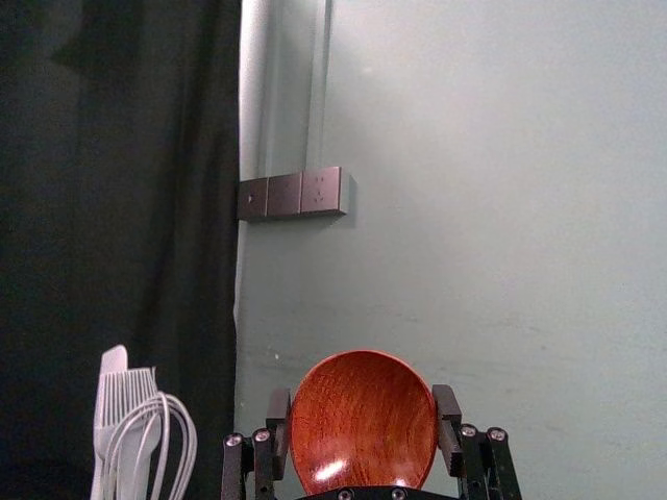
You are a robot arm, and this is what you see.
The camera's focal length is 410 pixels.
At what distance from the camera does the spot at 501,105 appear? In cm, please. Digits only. 66.7
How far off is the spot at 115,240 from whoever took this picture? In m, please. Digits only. 0.771
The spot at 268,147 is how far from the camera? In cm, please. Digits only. 91.5
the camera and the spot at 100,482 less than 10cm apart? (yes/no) No.
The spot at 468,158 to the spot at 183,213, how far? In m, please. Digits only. 0.572
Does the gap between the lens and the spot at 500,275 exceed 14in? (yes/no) Yes.
